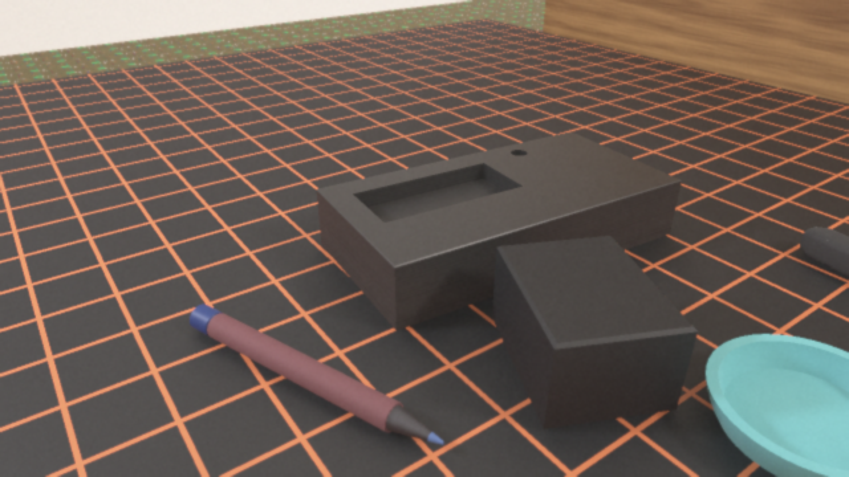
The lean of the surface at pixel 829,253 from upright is 1 deg.
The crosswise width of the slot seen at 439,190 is 33 millimeters.
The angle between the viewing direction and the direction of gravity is 60 deg.
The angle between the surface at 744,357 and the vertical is 22 deg.
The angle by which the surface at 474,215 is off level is 0 deg.
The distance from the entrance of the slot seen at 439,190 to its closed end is 9 millimeters.
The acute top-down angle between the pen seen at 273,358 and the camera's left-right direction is 34 deg.
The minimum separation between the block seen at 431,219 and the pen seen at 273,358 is 37 millimeters.
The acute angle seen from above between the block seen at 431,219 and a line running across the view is 30 deg.
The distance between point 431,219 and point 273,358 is 89 millimeters.
